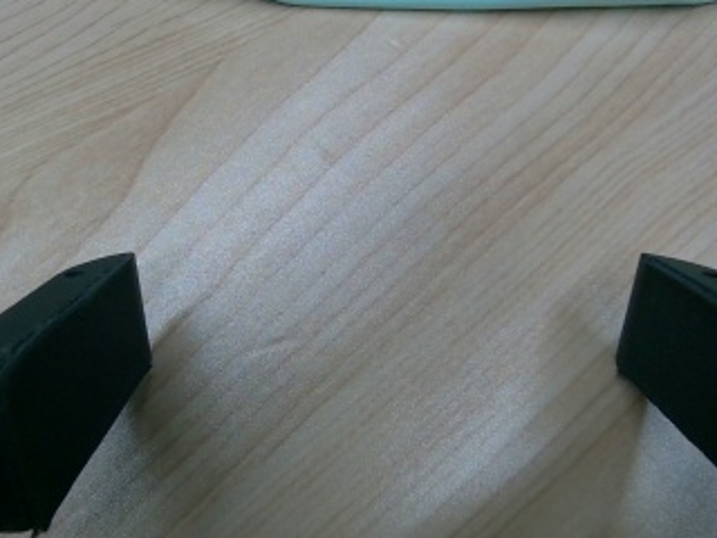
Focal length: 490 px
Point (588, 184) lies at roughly 11.4 cm from the camera.
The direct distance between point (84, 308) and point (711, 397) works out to 9.0 cm.
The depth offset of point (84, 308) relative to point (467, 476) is -2.0 cm.
